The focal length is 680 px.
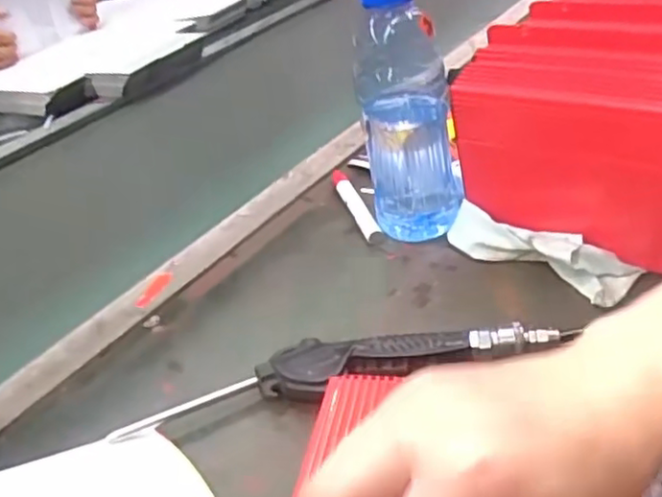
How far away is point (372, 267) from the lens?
54.4 cm

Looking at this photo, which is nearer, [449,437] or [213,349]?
[449,437]

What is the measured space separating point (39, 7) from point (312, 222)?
2.752 ft

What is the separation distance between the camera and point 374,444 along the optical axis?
0.22 meters

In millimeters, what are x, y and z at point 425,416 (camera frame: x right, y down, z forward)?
(30, 54, 220)

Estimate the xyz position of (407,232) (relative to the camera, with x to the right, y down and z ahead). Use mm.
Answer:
(65, -13, 579)

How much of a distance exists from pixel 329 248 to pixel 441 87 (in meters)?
0.16

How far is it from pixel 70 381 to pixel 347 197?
284mm

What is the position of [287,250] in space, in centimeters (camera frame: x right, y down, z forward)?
(-3.7, 0.2, 58.4)

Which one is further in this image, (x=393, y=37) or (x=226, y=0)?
(x=226, y=0)

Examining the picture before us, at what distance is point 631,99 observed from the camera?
430mm

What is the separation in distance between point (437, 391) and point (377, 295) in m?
0.28

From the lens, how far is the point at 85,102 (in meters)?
0.95

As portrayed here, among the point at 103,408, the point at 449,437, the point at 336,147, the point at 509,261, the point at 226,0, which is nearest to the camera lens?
the point at 449,437

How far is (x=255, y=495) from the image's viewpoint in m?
0.38

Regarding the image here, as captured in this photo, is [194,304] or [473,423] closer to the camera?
[473,423]

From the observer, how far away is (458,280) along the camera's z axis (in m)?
0.53

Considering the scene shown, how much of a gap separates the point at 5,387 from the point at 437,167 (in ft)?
1.21

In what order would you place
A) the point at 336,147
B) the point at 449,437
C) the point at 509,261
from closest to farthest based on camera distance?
the point at 449,437 < the point at 509,261 < the point at 336,147

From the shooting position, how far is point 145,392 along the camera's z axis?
0.46m

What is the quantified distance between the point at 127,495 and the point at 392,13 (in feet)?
1.16

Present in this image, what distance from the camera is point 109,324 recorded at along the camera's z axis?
520 mm

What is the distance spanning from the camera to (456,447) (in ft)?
0.67
